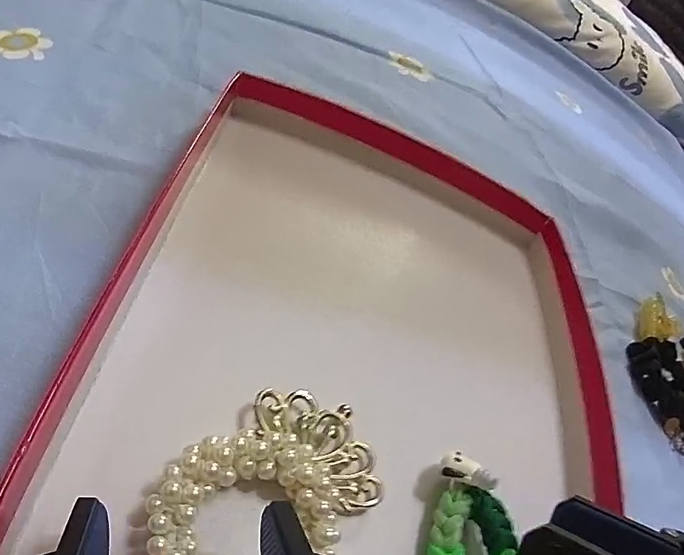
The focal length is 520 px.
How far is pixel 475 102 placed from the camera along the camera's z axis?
1.505 ft

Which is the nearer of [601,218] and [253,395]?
[253,395]

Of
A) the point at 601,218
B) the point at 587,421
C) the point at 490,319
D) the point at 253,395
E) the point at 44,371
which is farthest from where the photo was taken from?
the point at 601,218

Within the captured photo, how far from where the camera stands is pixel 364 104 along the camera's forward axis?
35.8cm

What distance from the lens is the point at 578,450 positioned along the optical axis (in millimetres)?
220

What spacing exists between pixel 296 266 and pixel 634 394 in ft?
0.78

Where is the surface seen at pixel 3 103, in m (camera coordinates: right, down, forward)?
(-0.163, -0.100, 0.221)

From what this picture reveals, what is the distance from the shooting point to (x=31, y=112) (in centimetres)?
22.3

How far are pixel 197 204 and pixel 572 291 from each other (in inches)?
8.09

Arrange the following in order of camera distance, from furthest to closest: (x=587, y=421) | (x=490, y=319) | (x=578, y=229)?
(x=578, y=229)
(x=490, y=319)
(x=587, y=421)

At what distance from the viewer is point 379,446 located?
181mm

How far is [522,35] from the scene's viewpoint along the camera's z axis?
30.79 inches

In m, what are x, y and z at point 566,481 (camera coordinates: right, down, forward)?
(0.109, 0.084, 0.214)

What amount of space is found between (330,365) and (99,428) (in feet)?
0.29

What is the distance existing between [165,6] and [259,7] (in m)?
0.09

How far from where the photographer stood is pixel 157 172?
22.8 cm

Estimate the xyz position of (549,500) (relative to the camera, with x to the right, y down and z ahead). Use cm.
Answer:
(9.6, 8.8, 20.2)

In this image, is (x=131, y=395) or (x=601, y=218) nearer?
(x=131, y=395)

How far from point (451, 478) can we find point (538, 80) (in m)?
0.63

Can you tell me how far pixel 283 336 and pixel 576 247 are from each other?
273 mm

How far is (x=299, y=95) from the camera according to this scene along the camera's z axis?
290mm

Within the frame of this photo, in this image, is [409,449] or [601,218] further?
[601,218]

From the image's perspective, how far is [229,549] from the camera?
0.13 meters
